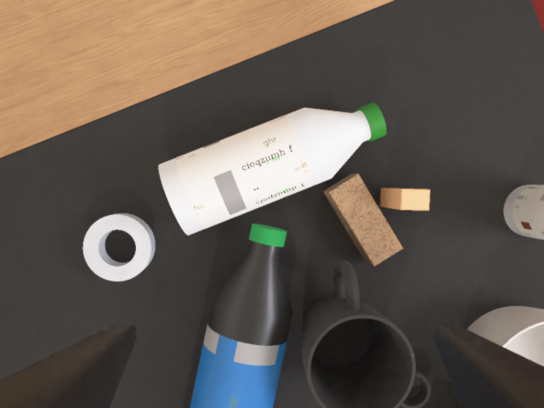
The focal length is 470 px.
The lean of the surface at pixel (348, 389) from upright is 5°.
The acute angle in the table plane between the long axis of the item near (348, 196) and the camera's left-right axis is 58°.
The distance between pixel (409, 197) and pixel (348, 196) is 5.2 centimetres.
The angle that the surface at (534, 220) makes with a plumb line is 0°.
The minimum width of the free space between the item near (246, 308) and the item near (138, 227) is 6.5 centimetres.
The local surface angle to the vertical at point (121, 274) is 90°.
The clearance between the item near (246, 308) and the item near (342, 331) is 1.2 centimetres.
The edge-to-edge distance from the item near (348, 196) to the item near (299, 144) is 0.9 centimetres.
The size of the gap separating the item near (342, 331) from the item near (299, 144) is 6.7 centimetres.
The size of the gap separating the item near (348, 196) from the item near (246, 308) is 4.8 centimetres.
